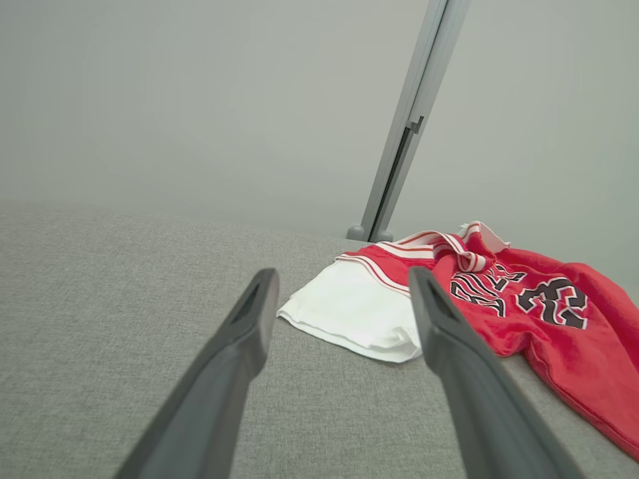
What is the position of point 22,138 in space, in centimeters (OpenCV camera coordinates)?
(-53.1, -18.1, 61.9)

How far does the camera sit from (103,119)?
613mm

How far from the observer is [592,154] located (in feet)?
2.29

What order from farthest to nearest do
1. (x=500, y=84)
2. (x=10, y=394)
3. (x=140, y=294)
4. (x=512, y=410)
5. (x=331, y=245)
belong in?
(x=500, y=84) > (x=331, y=245) > (x=140, y=294) > (x=10, y=394) > (x=512, y=410)

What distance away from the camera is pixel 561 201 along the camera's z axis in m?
0.76

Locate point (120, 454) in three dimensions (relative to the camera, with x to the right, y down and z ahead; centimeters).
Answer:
(-9.6, 10.4, 15.7)

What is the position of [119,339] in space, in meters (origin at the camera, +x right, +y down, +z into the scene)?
(-0.128, 0.065, 0.216)

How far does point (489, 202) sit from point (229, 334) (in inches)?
31.36

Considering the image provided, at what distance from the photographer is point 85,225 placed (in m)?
0.34

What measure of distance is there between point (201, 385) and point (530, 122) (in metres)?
0.81

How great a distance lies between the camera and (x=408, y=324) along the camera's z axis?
267mm

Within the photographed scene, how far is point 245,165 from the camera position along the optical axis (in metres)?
0.67

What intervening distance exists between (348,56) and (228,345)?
624 millimetres

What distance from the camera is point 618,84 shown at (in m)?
0.63

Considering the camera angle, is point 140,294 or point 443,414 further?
point 140,294

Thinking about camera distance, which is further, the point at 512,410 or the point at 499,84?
the point at 499,84

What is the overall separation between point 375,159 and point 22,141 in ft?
2.15

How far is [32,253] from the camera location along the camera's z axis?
0.28 meters

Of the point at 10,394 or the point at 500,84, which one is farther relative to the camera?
the point at 500,84

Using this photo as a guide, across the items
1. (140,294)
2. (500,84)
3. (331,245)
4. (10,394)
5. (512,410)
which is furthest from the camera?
(500,84)

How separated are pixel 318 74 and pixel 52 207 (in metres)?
0.45

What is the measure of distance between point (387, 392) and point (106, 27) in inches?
26.47

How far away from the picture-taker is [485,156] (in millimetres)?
688
